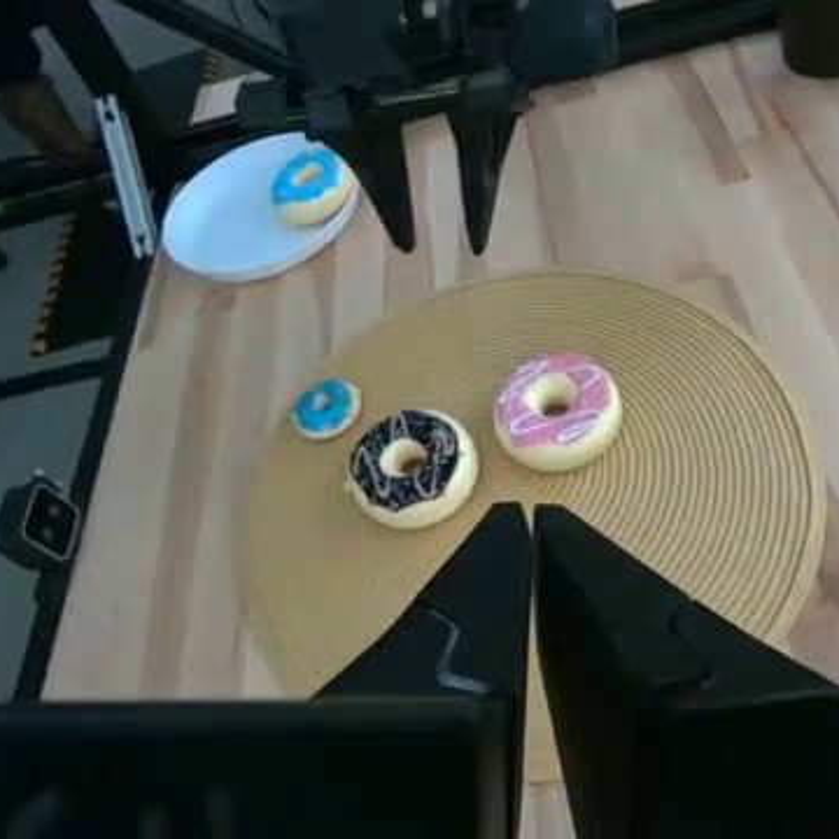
How wide is the pink donut at pixel x=537, y=427, so I know how far to open the claw in millimetres? 73
What's the distance from my viewpoint to the pink donut at pixel x=537, y=427 in millimetres? 472
